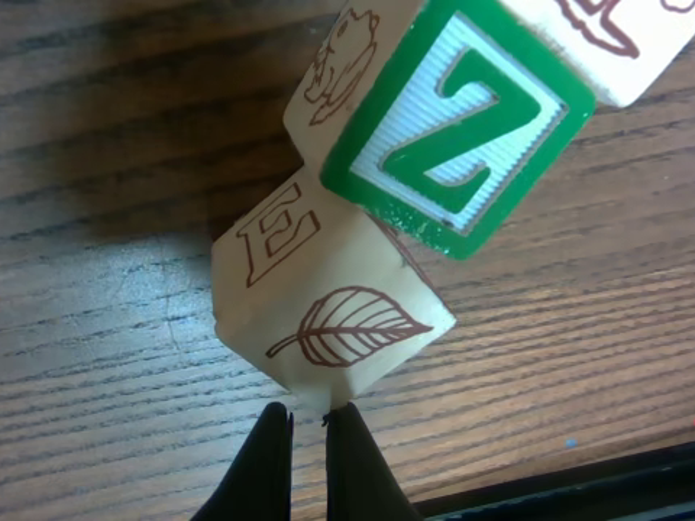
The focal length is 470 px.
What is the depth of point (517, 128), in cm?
6.4
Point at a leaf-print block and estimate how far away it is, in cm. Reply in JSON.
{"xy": [329, 310], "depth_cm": 7.4}
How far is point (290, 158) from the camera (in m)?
0.092
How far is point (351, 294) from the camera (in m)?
0.073
